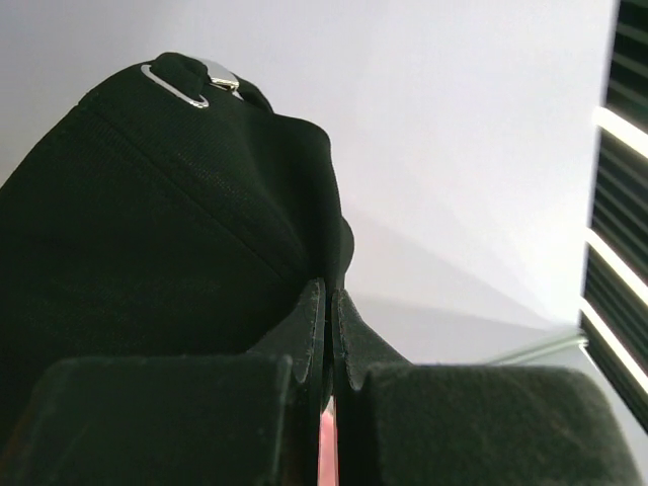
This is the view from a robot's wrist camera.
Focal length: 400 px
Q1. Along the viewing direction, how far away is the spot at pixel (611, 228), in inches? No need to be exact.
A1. ~106 in

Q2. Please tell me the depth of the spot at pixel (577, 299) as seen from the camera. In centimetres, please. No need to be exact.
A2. ~85 cm

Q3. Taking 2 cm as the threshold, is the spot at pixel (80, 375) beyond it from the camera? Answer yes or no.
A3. yes

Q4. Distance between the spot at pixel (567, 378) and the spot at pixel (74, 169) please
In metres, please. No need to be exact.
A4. ~0.14 m

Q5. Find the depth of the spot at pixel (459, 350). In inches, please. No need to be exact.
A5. ~36 in

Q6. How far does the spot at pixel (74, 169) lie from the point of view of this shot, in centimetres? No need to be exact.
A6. ~12 cm

